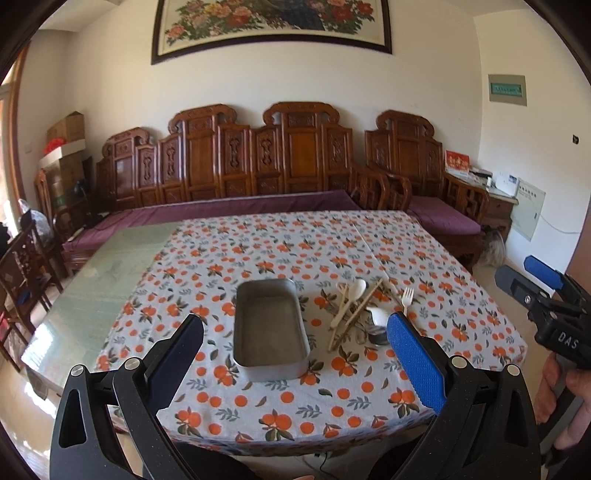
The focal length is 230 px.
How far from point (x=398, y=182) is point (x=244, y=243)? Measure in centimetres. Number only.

90.7

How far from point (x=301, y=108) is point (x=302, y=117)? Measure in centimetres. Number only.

7.4

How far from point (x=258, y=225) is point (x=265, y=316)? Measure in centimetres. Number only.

45.5

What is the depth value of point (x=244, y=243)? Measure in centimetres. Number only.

72.4

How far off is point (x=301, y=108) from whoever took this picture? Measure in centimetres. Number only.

132.4

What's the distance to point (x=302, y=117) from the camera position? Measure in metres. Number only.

1.360

